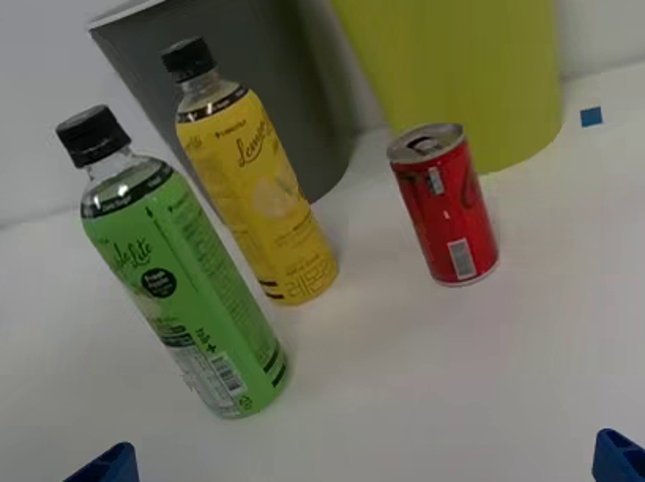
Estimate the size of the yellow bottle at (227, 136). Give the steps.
Actual size: about 20.6 cm
Opposite edges: (180, 42), (308, 298)
Size in the image = sqrt((308 - 180)^2 + (298 - 42)^2) = 286 px
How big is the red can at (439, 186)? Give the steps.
Actual size: about 11.1 cm
Opposite edges: (420, 128), (471, 281)
Size in the image = sqrt((471 - 420)^2 + (281 - 128)^2) = 161 px
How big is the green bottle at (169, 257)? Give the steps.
Actual size: about 20.5 cm
Opposite edges: (75, 117), (267, 402)
Size in the image = sqrt((267 - 75)^2 + (402 - 117)^2) = 344 px
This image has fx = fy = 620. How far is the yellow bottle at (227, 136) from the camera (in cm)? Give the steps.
Depth = focal length * actual size / size in the image = 620 * 20.6 / 286 = 44.7 cm
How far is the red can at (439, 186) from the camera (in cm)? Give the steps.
Depth = focal length * actual size / size in the image = 620 * 11.1 / 161 = 42.7 cm
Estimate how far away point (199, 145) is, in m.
0.416
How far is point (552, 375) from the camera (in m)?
0.347
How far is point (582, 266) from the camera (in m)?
0.411
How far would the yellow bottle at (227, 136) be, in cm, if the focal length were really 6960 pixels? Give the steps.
Depth = focal length * actual size / size in the image = 6960 * 20.6 / 286 = 501.3 cm
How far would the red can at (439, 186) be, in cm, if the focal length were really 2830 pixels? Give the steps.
Depth = focal length * actual size / size in the image = 2830 * 11.1 / 161 = 195.1 cm
